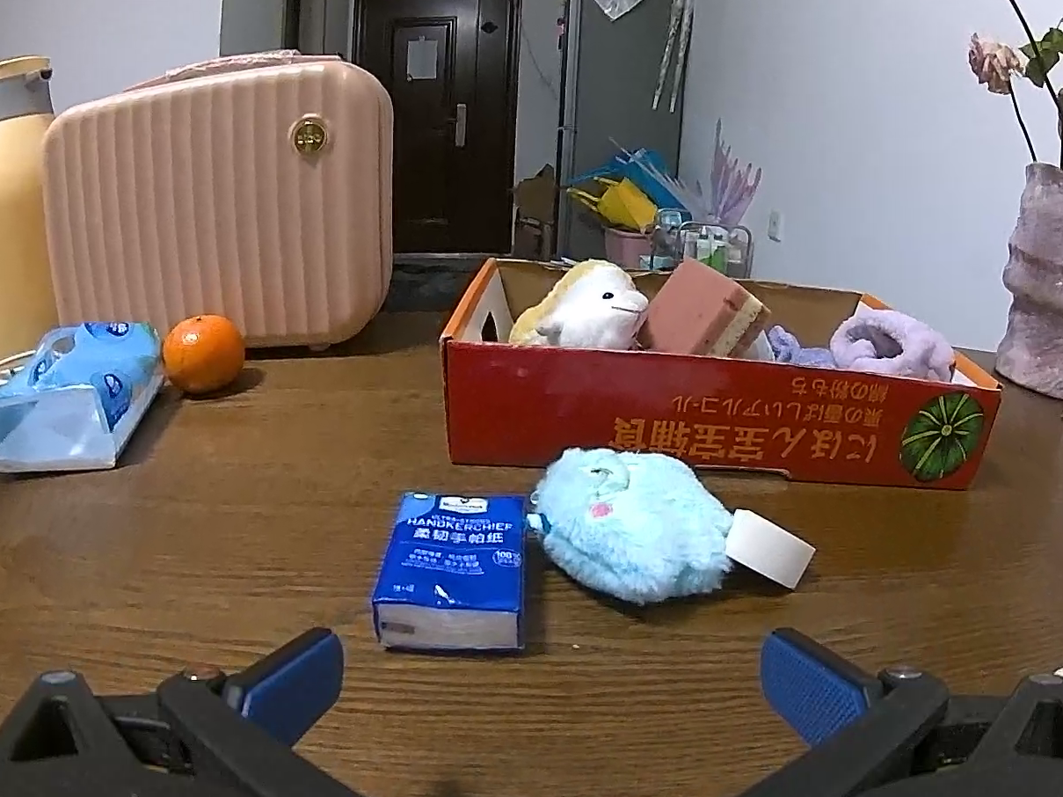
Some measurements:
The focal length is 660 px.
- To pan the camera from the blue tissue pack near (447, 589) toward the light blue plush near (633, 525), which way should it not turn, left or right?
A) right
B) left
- B
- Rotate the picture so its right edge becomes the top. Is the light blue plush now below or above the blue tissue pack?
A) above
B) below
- A
